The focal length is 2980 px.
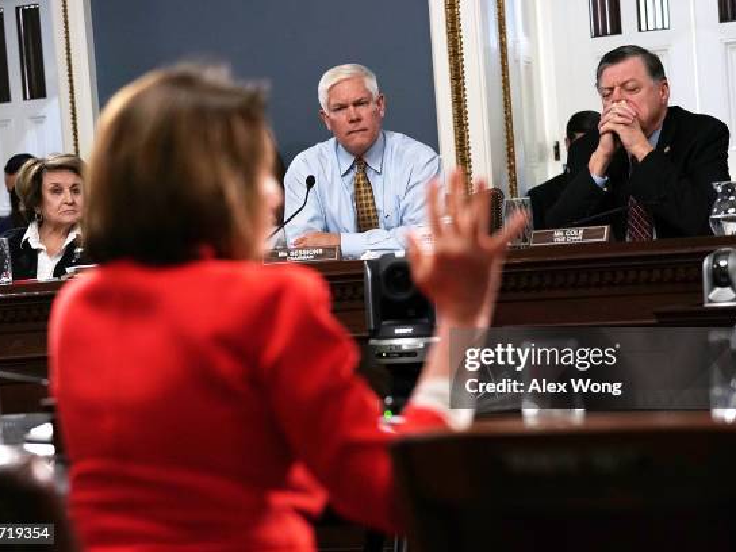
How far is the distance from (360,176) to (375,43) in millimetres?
2591

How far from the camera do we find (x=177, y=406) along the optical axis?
277 cm

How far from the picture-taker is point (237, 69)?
12.5 metres

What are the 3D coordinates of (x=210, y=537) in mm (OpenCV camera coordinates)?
(-146, 242, 2762)

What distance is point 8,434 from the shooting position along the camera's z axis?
5.03 meters

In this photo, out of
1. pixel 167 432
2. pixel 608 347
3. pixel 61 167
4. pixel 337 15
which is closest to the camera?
pixel 167 432

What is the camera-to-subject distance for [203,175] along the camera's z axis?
2.81m

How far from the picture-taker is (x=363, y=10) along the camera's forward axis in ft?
39.8

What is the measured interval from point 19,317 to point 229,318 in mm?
5564

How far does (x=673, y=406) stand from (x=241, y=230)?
2.30m

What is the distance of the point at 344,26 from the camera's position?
40.0 ft

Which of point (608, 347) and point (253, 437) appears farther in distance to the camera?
point (608, 347)

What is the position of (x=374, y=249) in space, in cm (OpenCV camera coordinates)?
(2, -8, 858)

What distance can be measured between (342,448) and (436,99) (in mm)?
9245

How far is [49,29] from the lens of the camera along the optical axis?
55.7ft

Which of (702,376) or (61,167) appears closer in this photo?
(702,376)

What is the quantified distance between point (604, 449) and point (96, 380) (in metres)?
0.69

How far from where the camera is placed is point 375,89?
958cm

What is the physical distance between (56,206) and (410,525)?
6846 mm

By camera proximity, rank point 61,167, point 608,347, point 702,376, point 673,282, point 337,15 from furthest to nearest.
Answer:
point 337,15
point 61,167
point 673,282
point 608,347
point 702,376

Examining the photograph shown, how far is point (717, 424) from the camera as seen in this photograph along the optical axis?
2328 millimetres

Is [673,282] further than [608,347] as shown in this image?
Yes

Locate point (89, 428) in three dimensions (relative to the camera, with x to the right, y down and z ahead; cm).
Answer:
(-27, 15, 286)
